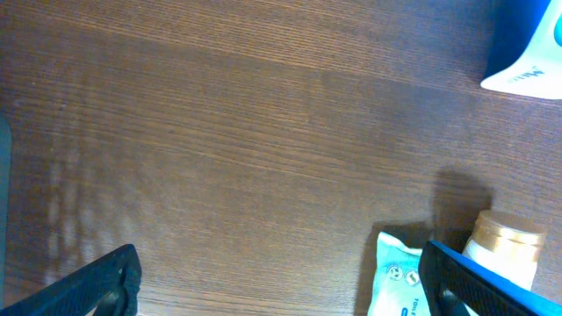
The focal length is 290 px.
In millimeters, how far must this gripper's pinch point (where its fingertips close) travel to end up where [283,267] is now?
215

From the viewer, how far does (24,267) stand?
11.73 inches

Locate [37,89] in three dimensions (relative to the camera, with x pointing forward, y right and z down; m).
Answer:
(0.281, -0.244, -0.069)

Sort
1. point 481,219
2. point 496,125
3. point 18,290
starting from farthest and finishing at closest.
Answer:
point 18,290 > point 496,125 > point 481,219

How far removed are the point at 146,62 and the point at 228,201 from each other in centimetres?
15.9

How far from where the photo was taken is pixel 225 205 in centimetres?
29.0

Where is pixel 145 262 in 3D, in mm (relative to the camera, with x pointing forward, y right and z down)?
(296, -143, 108)

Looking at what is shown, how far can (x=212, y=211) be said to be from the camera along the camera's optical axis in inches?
11.43

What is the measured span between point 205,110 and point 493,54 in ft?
0.923

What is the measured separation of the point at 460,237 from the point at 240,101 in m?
0.263

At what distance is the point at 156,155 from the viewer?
0.937ft

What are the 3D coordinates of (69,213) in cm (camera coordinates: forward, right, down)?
(29.2, -22.0, 5.7)

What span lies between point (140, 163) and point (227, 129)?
9.6cm

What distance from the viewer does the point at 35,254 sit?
296 mm

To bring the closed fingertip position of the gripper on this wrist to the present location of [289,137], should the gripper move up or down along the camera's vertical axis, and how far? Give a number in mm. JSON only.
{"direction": "up", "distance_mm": 55}

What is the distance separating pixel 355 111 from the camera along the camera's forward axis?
0.916ft

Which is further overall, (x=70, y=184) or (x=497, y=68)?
(x=70, y=184)

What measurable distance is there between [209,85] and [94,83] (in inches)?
4.52

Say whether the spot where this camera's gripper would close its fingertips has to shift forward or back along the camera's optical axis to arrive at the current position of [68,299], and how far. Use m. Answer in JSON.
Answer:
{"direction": "back", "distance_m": 0.029}

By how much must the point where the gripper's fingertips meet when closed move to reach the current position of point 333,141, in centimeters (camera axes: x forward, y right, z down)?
(18.7, 5.1, -5.1)

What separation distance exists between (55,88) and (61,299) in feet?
0.972

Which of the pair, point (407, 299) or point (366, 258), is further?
point (366, 258)

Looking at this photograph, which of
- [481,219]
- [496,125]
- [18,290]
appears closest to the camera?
[481,219]

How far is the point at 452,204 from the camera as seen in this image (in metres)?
0.287

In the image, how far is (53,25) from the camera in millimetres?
275

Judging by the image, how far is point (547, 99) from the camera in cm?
27.5
